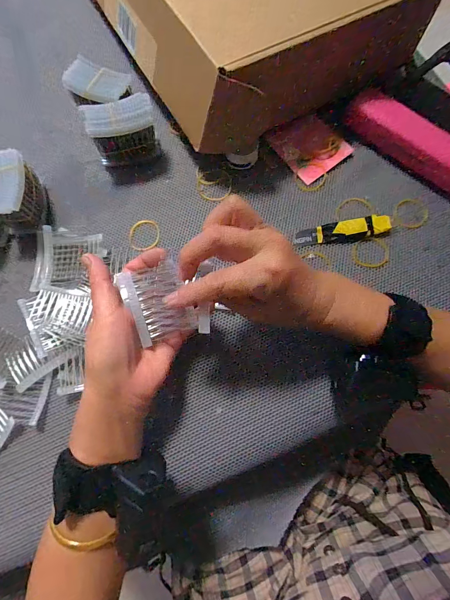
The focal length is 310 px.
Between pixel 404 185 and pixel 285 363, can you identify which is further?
pixel 404 185

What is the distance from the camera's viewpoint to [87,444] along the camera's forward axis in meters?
0.220

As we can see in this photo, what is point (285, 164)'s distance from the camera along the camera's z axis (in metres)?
0.352

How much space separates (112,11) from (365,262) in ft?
1.378

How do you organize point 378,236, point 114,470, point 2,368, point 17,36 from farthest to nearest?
point 17,36 → point 378,236 → point 2,368 → point 114,470

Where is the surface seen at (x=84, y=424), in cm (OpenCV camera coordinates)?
(-10.1, 8.9, 22.1)

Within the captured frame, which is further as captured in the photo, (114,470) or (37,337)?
(37,337)

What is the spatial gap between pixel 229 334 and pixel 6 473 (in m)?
0.232

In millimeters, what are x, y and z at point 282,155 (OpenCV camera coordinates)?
(65, -164, 352)

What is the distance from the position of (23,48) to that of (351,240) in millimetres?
485

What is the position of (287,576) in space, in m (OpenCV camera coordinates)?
(0.069, 0.305, 0.342)

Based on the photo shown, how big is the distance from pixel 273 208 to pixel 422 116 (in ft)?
0.634

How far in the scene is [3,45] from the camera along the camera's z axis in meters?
0.406

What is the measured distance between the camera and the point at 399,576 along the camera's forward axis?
0.214 metres

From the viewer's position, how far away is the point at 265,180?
1.136 ft

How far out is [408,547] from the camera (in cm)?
24.2

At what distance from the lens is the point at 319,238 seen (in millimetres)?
330

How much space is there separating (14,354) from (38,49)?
398 millimetres

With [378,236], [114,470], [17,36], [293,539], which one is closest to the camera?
[114,470]

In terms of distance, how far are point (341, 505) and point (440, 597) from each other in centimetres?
20.7

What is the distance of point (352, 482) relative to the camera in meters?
0.401

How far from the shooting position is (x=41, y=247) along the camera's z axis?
321mm

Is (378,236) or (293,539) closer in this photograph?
(378,236)
